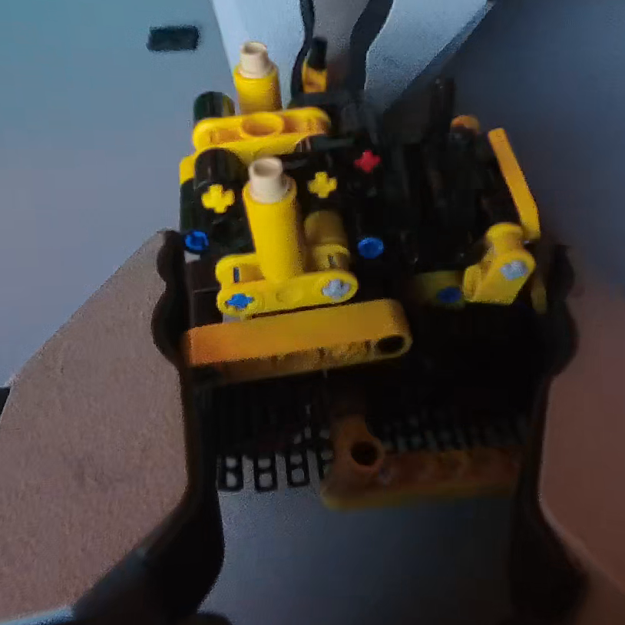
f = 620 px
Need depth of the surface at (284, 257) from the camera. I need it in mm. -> The surface at (284, 257) sits about 101 millimetres away.
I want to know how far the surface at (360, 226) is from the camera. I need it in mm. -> About 106 millimetres.
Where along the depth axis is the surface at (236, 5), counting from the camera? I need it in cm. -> Estimated at 13.0 centimetres.
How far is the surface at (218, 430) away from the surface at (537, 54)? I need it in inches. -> Around 5.9 inches, point to point.
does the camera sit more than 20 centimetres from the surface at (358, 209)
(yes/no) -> no
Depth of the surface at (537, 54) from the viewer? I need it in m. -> The depth is 0.183 metres.
